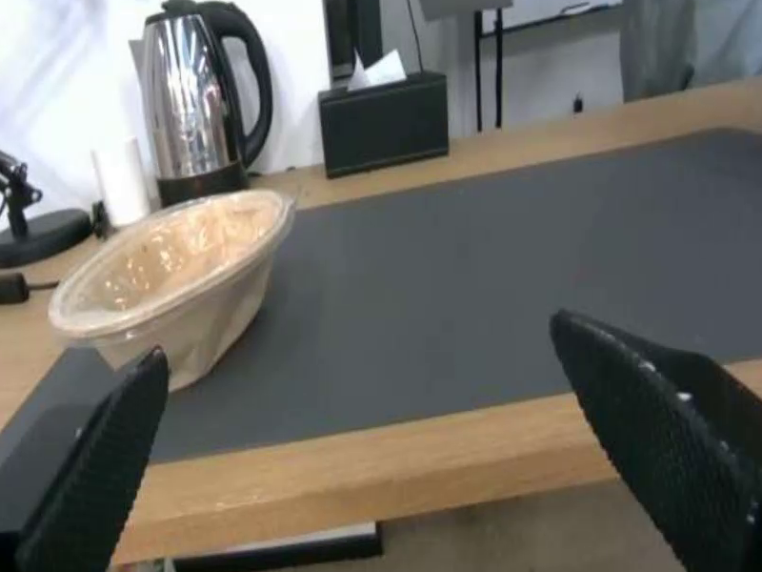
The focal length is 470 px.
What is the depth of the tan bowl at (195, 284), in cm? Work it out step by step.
True size ≈ 12.8 cm
Opposite edges: (130, 227), (245, 328)
Size in the image = sqrt((245 - 130)^2 + (328 - 227)^2) = 153 px
Depth = focal length * true size / size in the image = 470 * 12.8 / 153 = 39.3 cm
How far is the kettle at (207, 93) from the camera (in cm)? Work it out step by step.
True size ≈ 20.1 cm
Opposite edges: (143, 106), (270, 82)
Size in the image = sqrt((270 - 143)^2 + (106 - 82)^2) = 129 px
Depth = focal length * true size / size in the image = 470 * 20.1 / 129 = 73.2 cm
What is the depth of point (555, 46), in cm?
271.2
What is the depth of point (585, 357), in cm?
10.8
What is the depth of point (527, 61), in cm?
275.6
